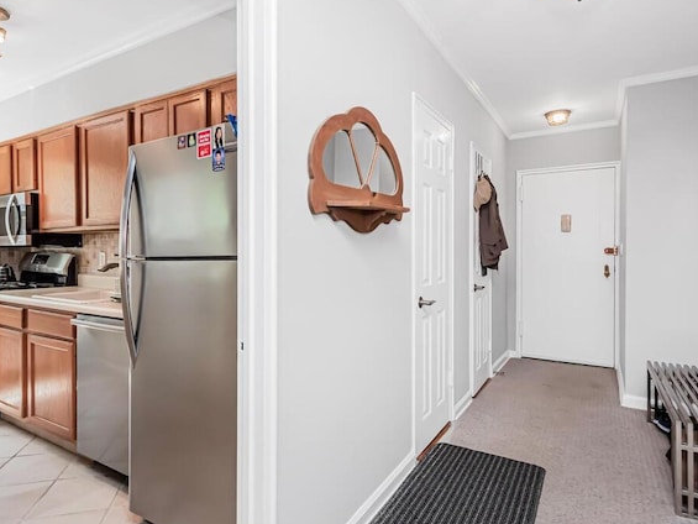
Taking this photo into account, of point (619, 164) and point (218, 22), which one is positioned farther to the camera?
point (619, 164)

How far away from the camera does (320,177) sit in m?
1.58

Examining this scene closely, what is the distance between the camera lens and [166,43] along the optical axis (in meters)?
2.52

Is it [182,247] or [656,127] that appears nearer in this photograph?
[182,247]

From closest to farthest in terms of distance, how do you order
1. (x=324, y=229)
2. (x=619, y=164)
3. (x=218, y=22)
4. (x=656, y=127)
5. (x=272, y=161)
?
1. (x=272, y=161)
2. (x=324, y=229)
3. (x=218, y=22)
4. (x=656, y=127)
5. (x=619, y=164)

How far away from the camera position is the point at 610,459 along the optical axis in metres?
2.52

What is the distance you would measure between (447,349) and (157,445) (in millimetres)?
1843

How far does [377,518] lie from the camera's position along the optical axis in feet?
6.45

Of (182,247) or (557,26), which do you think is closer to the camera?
(182,247)

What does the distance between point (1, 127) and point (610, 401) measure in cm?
549

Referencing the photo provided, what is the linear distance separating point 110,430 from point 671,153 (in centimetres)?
399

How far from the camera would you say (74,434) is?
96.3 inches

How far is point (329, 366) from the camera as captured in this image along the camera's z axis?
166 centimetres

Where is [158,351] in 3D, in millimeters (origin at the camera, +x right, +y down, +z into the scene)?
(-756, 355, 1753)

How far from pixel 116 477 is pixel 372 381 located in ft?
5.00

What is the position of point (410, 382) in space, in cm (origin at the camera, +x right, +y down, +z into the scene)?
(33, 64, 234)

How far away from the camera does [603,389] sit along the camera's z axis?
147 inches

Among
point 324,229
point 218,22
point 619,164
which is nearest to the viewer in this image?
point 324,229

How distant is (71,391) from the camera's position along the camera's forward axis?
8.03ft

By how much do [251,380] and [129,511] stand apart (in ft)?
4.05

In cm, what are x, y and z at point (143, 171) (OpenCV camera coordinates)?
(-83, -37, 178)

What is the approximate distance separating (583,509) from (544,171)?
3487 millimetres

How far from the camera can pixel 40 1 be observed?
2.29 metres
